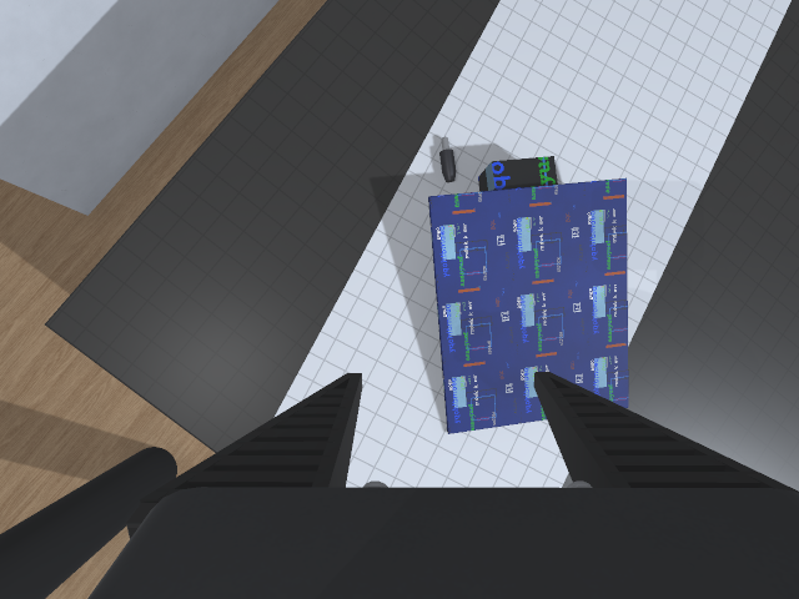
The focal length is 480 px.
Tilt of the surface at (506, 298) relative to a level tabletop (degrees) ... 13
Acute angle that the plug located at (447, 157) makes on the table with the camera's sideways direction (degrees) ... 82
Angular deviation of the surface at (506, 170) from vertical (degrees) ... 90
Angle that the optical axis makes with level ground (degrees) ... 83
